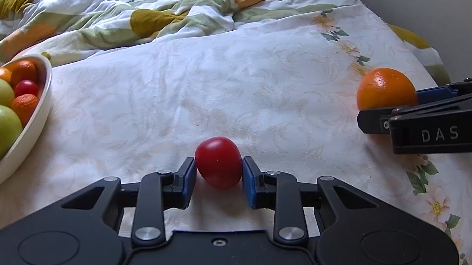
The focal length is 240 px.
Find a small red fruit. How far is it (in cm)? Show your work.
Position in the image: (218, 157)
Opposite edges: (208, 139), (231, 187)
Size in the image = sqrt((231 - 208)**2 + (187 - 139)**2) = 53 px
True size ~ 3.2 cm
Depth = focal length * true size / size in the image = 240 * 3.2 / 53 = 14.5 cm
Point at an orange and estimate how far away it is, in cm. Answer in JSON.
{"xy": [383, 86], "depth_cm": 15.6}
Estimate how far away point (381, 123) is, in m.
0.141
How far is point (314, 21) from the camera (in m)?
0.286
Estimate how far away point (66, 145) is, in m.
0.184
